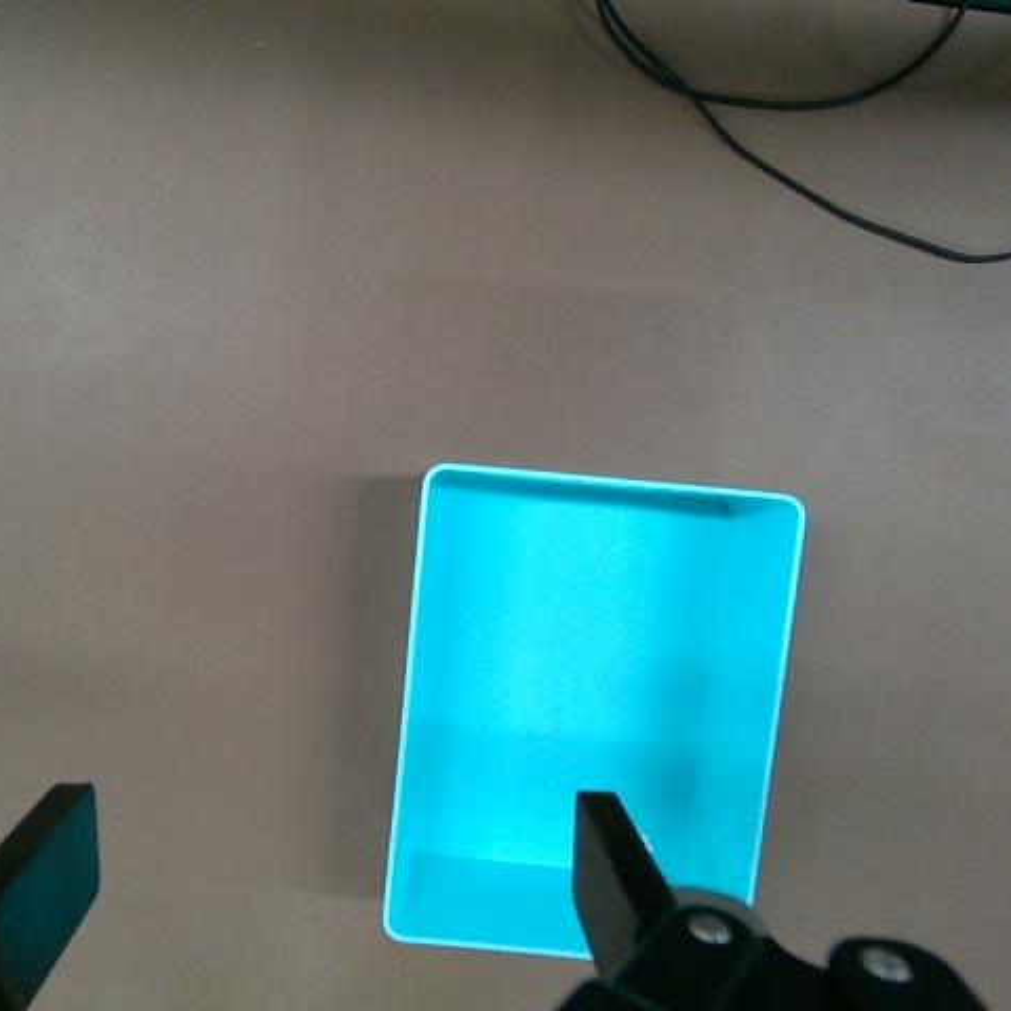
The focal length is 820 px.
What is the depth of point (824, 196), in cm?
58.1
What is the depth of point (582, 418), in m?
0.602
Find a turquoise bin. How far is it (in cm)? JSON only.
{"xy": [599, 620], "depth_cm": 61.4}
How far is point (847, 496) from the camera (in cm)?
60.1
